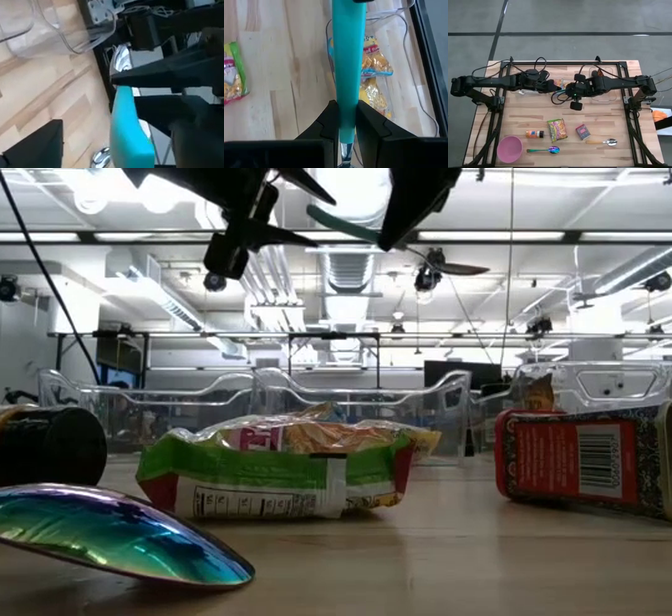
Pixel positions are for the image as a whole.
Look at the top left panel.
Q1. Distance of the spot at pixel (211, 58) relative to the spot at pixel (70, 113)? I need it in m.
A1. My estimate is 0.383 m.

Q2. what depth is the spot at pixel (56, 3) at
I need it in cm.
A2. Looks like 51.3 cm.

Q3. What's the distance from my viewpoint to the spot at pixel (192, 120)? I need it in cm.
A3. Its depth is about 17.0 cm.

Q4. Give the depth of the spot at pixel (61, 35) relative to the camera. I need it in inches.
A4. It's about 20.3 in away.

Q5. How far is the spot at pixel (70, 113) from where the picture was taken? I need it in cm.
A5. The spot at pixel (70, 113) sits about 51.3 cm away.

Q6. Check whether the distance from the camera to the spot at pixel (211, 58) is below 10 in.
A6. yes

